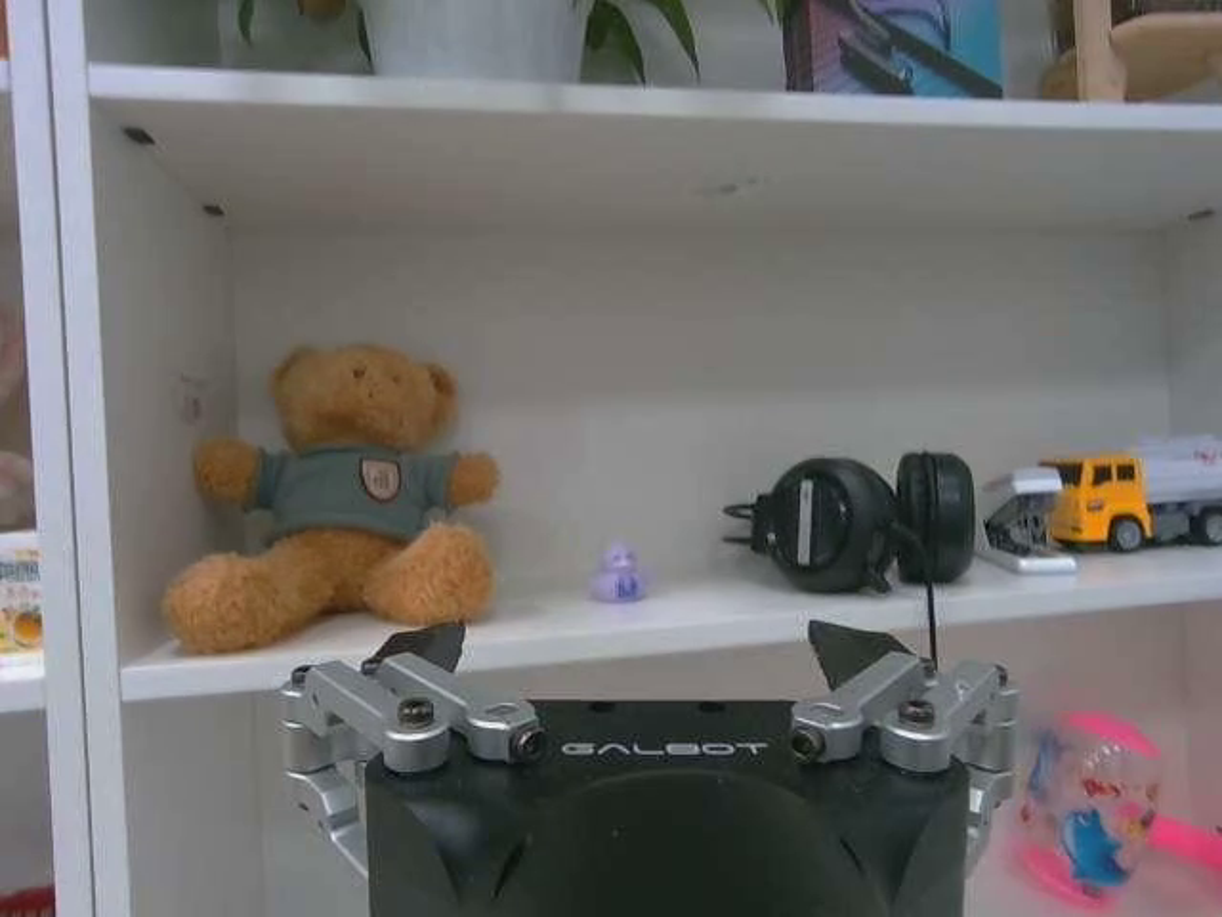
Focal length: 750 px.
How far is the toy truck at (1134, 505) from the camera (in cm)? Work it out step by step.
Real span ~ 8.6 cm
Edge pixels: (1131, 449), (1137, 548)
Span in pixels = sqrt((1137 - 1131)**2 + (548 - 449)**2) = 99 px
Depth = focal length * real span / span in pixels = 750 * 8.6 / 99 = 65.2 cm
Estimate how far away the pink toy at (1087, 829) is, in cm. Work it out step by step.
Real span ~ 15.5 cm
Edge pixels: (1029, 870), (1159, 780)
Span in pixels = sqrt((1159 - 1029)**2 + (870 - 780)**2) = 158 px
Depth = focal length * real span / span in pixels = 750 * 15.5 / 158 = 73.6 cm
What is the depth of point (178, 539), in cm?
51.5
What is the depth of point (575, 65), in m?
0.53
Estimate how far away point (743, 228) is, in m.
0.71
